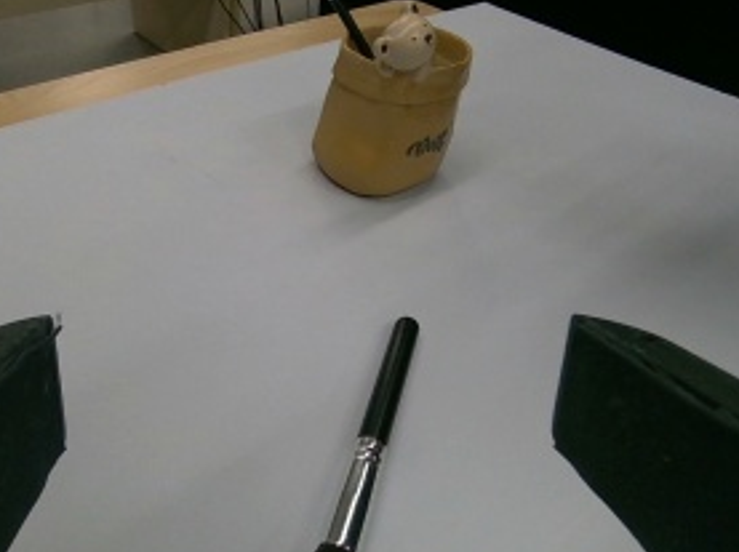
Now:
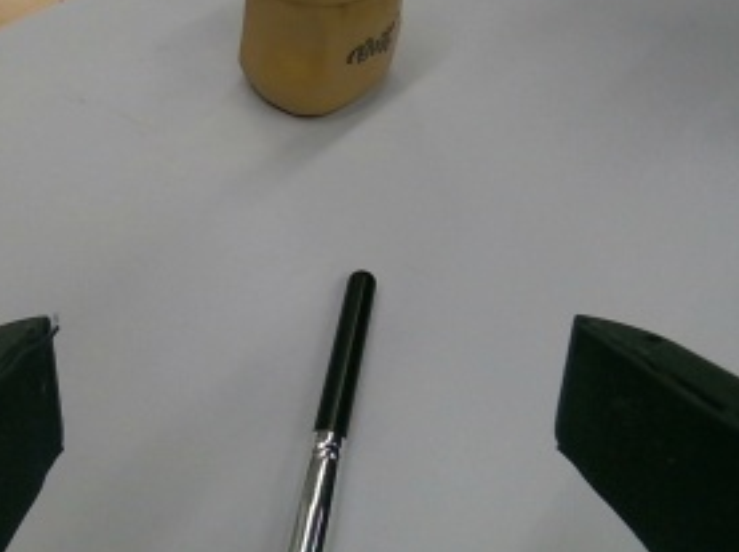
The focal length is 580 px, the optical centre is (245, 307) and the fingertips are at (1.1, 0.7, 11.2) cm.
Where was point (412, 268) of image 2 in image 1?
[451, 321]
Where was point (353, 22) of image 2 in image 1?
[415, 121]
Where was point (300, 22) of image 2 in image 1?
[371, 114]
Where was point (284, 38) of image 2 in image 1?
[356, 125]
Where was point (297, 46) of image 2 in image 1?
[366, 133]
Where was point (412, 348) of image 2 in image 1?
[449, 385]
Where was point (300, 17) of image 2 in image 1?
[372, 110]
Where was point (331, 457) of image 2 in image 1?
[373, 459]
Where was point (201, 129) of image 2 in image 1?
[272, 194]
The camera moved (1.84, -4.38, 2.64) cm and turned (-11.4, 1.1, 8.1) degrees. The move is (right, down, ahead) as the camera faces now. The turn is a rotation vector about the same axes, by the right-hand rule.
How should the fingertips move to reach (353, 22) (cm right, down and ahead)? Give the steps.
Same point in image 1: (415, 121)
Lens distortion: small
With the camera's turn undone = (415, 121) rotated by (11.4, -1.1, -8.1) degrees = (379, -39)
Shift in y = -39 − 22 = -61 px
Pixels from centre = -39 − 307 = -346 px
Depth = (focal length × move down − pixels from centre × move ahead) / shift = (580 × (-4.38) − (-346) × 2.64) / (-61) = (-2540.4 − (-913.44)) / (-61) = -1626.96 / (-61) = 26.7 cm
Right of the camera ≈ 5.0 cm
Down from the camera ≈ -13.3 cm
Offset = (right, down, depth) − fingertips = (5.0, -13.3, 26.7) − (1.1, 0.7, 11.2) = (3.9, -14.0, 15.5) cm
Is that point where the fingertips would close? no
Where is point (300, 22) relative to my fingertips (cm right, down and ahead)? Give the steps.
Same point in image 1: (371, 114)
Lens distortion: small
With the camera's turn undone = (371, 114) rotated by (11.4, -1.1, -8.1) degrees = (331, -41)
Shift in y = -41 − 22 = -63 px
Pixels from centre = -41 − 307 = -348 px
Depth = (focal length × move down − pixels from centre × move ahead) / shift = (580 × (-4.38) − (-348) × 2.64) / (-63) = (-2540.4 − (-918.72)) / (-63) = -1621.68 / (-63) = 25.7 cm
Right of the camera ≈ 2.4 cm
Down from the camera ≈ -12.8 cm
Offset = (right, down, depth) − fingertips = (2.4, -12.8, 25.7) − (1.1, 0.7, 11.2) = (1.3, -13.5, 14.5) cm
Is that point where the fingertips would close? no
